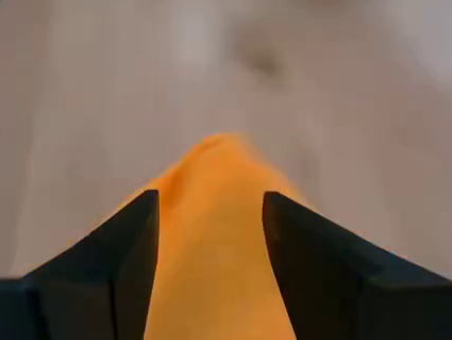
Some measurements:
Gripper aimed at the orange cloth at pixel (215, 298), within 0.036 metres?
A. No
B. Yes

A. No

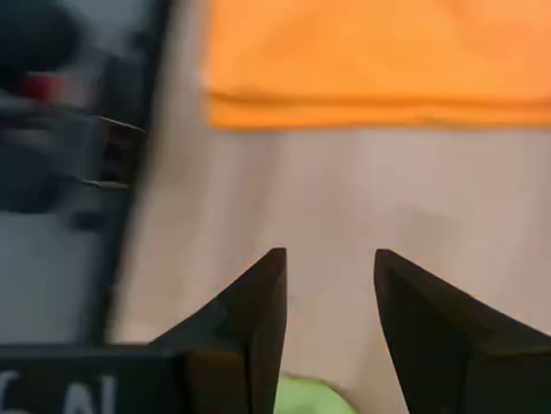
Gripper aimed at the orange cloth at pixel (319, 62), within 0.03 metres?
A. Yes
B. No

B. No

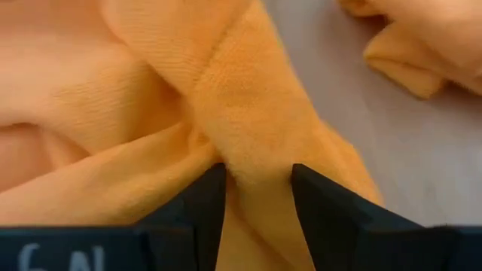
Gripper aimed at the cloth at pixel (151, 91), within 0.046 metres?
A. No
B. Yes

A. No

